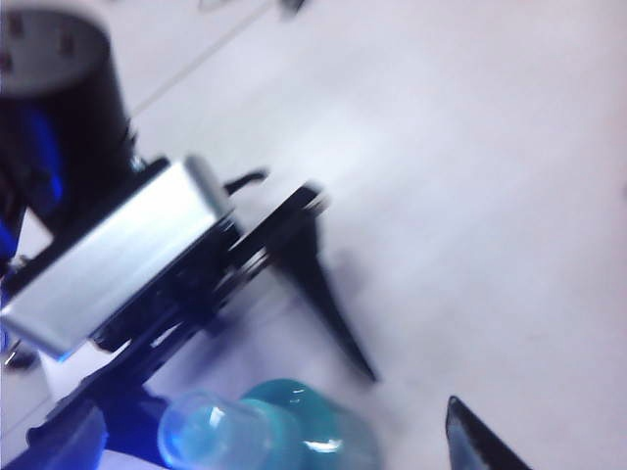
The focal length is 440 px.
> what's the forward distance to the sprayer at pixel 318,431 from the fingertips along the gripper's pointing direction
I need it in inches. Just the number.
1.3
